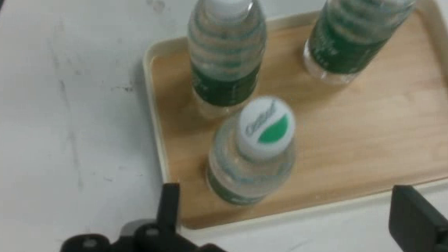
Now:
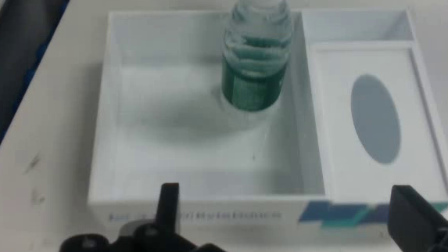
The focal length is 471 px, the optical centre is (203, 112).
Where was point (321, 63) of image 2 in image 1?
out of view
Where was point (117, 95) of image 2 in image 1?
out of view
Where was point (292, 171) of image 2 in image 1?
out of view
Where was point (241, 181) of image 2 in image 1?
out of view
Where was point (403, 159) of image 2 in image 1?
out of view
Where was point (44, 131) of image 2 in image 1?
out of view
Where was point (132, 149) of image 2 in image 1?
out of view
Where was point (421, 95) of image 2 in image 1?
out of view
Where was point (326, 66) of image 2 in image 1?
out of view
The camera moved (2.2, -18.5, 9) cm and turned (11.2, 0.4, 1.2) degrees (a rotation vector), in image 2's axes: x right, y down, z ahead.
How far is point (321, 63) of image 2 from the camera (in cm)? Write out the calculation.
Match in image 1: out of view, so can't triangulate
Depth by eye ≈ 44.9 cm
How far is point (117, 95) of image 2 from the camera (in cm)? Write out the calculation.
Match in image 1: out of view, so can't triangulate
Depth by eye ≈ 50.3 cm
